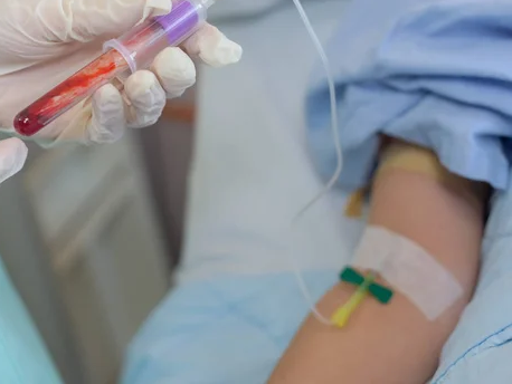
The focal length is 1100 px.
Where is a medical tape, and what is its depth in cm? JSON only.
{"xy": [408, 270], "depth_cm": 57.0}
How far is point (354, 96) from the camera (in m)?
0.63
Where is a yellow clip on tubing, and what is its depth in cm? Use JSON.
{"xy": [352, 303], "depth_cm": 56.5}
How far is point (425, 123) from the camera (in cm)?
59.7
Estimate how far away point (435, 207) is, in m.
0.59
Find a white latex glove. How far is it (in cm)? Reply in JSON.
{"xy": [46, 56], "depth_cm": 53.7}
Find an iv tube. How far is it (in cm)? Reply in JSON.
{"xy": [332, 127], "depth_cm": 65.6}
